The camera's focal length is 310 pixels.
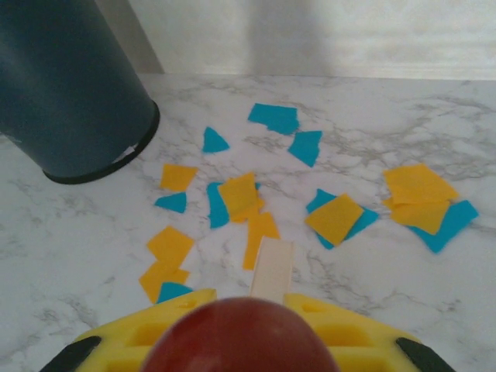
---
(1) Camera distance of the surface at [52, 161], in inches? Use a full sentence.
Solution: The range from the camera to the surface at [52, 161] is 18.3 inches.
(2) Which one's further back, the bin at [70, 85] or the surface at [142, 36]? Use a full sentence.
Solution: Between the bin at [70, 85] and the surface at [142, 36], the greater distance from the camera belongs to the surface at [142, 36].
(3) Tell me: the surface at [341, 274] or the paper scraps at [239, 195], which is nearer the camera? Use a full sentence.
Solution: Between the surface at [341, 274] and the paper scraps at [239, 195], the one that comes first in depth is the surface at [341, 274].
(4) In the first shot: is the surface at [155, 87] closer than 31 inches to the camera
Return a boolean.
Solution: True
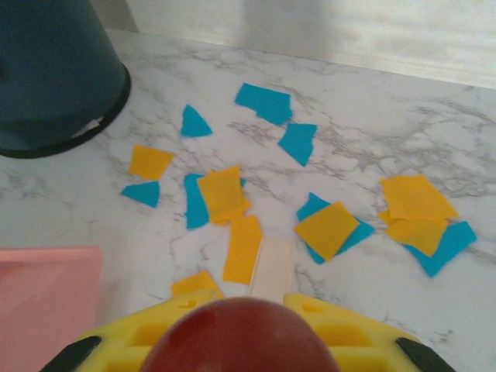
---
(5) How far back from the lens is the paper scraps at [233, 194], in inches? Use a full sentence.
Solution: From the lens, the paper scraps at [233, 194] are about 14.2 inches away.
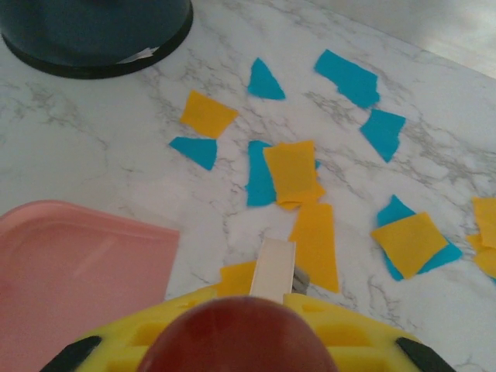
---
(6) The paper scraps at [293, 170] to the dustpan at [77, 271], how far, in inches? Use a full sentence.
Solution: The straight-line distance between the paper scraps at [293, 170] and the dustpan at [77, 271] is 8.2 inches.
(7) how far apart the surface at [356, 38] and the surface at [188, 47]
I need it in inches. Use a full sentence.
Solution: The actual distance between the surface at [356, 38] and the surface at [188, 47] is close to 8.9 inches.
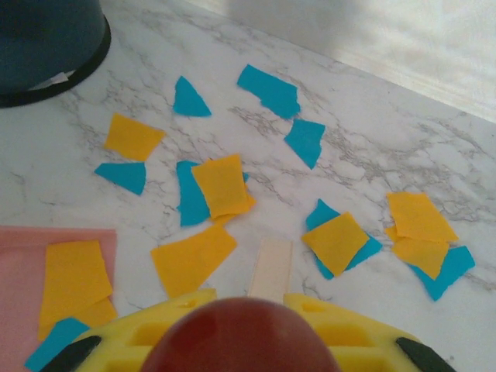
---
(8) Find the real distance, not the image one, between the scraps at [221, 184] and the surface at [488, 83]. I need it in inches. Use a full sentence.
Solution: A string stretched from the scraps at [221, 184] to the surface at [488, 83] would measure 15.0 inches.
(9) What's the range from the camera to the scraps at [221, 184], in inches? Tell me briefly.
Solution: The scraps at [221, 184] sit 12.3 inches from the camera.
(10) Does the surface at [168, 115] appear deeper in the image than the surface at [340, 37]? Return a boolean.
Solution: False
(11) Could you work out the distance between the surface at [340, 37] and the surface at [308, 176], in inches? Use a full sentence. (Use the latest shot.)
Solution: The segment joining the surface at [340, 37] and the surface at [308, 176] has a length of 8.7 inches.
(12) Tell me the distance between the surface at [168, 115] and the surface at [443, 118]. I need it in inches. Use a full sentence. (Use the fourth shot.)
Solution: The distance separating the surface at [168, 115] and the surface at [443, 118] is roughly 14.8 inches.
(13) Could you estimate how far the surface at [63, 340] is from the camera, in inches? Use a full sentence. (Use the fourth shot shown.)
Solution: The surface at [63, 340] appears at a camera distance of 9.0 inches.
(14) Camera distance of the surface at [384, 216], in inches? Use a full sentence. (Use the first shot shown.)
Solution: The camera is separated from the surface at [384, 216] by 13.8 inches.
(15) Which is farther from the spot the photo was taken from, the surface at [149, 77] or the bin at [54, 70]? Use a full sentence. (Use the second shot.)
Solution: From the camera's viewpoint, the farther of the surface at [149, 77] and the bin at [54, 70] is the surface at [149, 77].
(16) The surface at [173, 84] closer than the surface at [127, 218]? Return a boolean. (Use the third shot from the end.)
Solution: False
